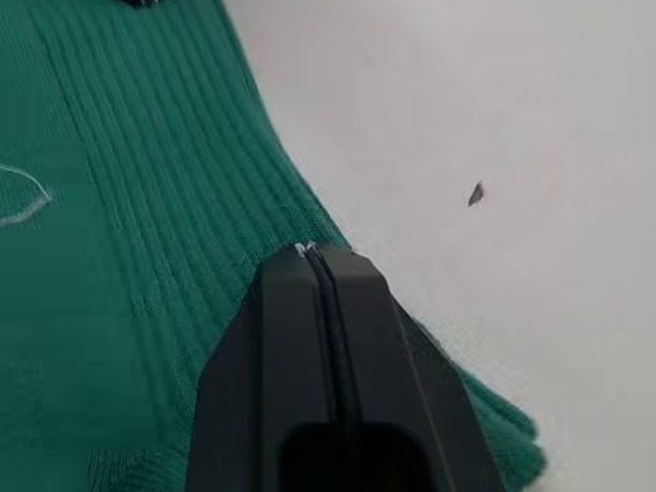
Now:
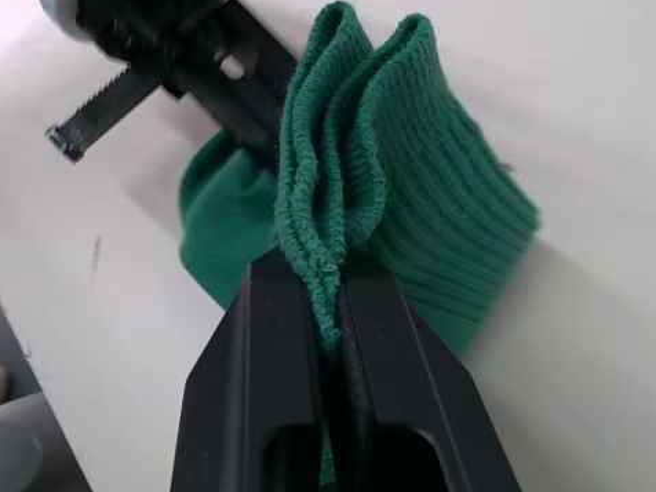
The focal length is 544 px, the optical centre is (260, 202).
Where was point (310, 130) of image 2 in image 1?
on the gripper
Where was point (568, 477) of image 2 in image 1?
out of view
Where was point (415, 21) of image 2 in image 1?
moved
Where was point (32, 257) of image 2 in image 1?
out of view
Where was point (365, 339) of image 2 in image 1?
on the gripper
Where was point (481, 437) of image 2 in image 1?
on the gripper
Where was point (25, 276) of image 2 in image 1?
out of view
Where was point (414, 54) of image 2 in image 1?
moved
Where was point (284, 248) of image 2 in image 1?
on the gripper
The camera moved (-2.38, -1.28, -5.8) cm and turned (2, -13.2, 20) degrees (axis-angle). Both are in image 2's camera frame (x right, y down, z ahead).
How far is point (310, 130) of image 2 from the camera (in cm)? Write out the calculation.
Match in image 1: it moves with the camera, so can't triangulate
Estimated depth ≈ 9.2 cm
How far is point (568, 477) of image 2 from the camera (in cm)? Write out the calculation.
Match in image 1: out of view, so can't triangulate
Estimated depth ≈ 14.0 cm
